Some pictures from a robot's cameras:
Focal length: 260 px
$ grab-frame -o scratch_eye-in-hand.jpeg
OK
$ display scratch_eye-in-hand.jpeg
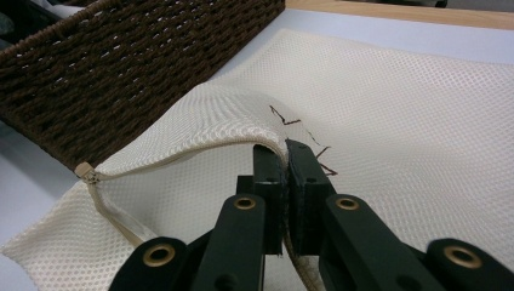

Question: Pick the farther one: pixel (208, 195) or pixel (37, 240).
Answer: Pixel (208, 195).

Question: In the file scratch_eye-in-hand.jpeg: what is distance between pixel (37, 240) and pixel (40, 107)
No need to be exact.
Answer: 110 mm.

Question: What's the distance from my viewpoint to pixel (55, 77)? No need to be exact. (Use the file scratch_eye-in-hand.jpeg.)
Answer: 193 mm.

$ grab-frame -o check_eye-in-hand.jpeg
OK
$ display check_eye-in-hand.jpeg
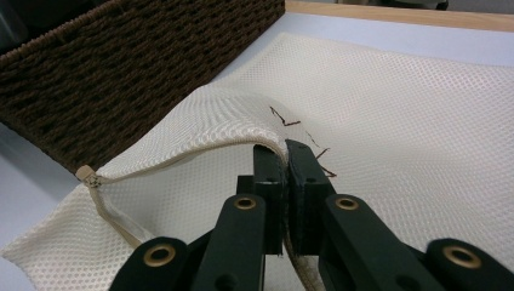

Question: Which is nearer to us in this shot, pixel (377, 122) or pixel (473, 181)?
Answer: Pixel (473, 181).

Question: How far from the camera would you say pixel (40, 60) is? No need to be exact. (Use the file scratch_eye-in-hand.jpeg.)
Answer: 182 mm.

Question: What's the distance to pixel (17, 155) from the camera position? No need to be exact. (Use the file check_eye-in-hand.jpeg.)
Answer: 290 mm.

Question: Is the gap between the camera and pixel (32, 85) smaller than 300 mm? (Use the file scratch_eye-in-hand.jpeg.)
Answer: Yes.

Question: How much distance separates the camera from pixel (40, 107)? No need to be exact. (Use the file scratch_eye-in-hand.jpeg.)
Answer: 192 mm.

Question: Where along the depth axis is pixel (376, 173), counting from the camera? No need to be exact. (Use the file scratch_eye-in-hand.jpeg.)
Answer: 197 mm.

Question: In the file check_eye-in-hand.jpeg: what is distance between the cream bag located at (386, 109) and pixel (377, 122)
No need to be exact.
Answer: 18 mm.

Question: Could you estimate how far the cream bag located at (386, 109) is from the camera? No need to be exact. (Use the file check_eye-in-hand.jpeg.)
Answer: 240 mm.

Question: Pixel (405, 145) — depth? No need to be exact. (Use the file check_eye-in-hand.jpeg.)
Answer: 210 mm.

